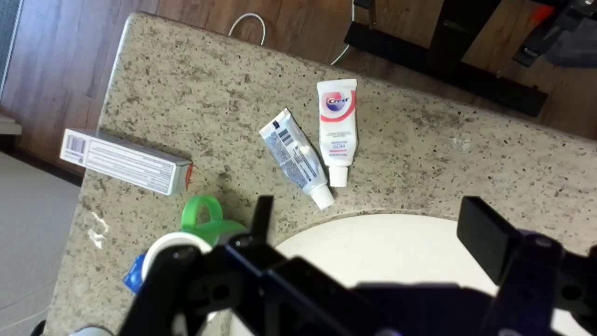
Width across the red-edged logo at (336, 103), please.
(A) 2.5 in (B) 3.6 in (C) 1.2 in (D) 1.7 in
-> C
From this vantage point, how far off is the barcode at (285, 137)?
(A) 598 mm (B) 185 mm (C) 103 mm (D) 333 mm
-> D
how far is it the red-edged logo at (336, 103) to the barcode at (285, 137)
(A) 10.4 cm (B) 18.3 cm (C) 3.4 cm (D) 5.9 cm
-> D
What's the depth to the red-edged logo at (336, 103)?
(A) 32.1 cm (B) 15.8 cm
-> A
